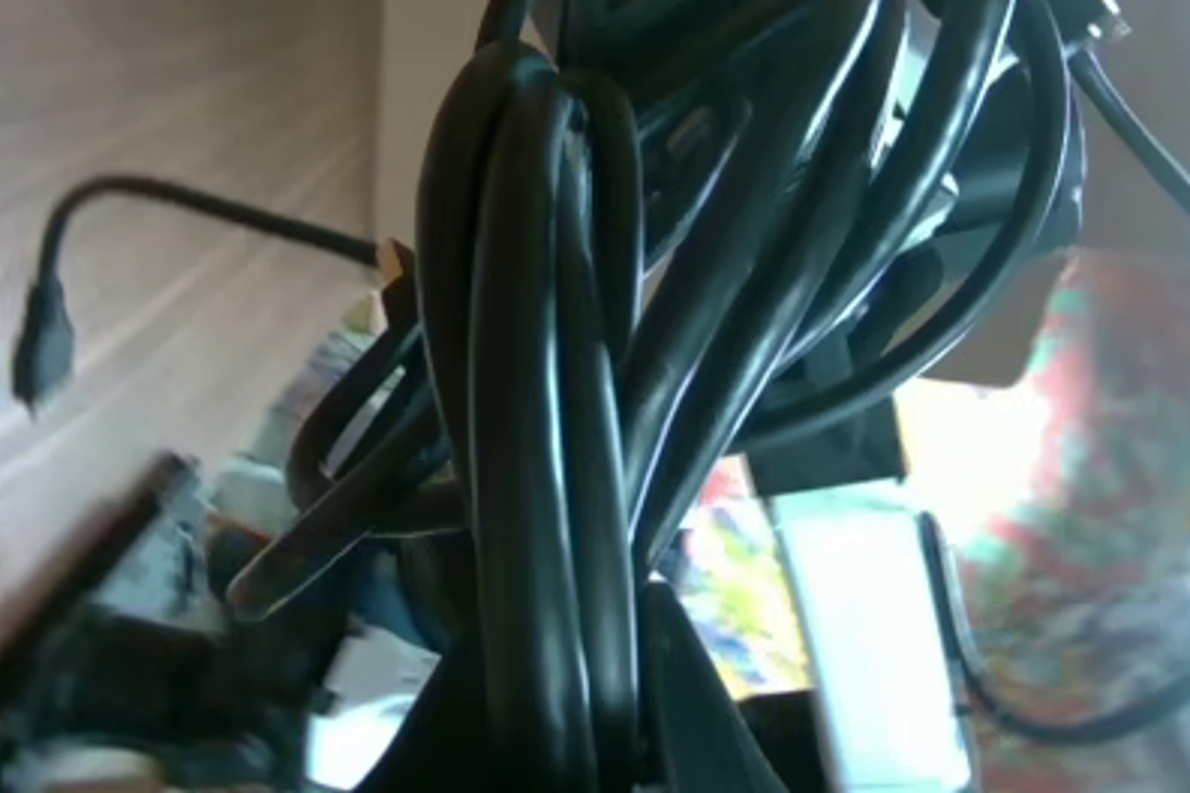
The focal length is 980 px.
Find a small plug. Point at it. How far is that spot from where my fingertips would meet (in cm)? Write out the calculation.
Where the fingertips would meet: pixel (572, 626), depth ≈ 9.5 cm
Small plug: pixel (43, 352), depth ≈ 47.3 cm
Forward = object depth - fingertip depth = 47.3 - 9.5 = 37.8 cm
Right of the fingertips ≈ -26.2 cm
Down from the fingertips ≈ 0.1 cm
Total distance = sqrt(forward^2 + right^2 + down^2) = sqrt(37.8^2 + (-26.2)^2 + 0.1^2) = 46.0 cm
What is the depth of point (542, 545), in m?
0.069
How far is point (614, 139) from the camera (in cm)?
9.0
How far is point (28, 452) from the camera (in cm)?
47.3
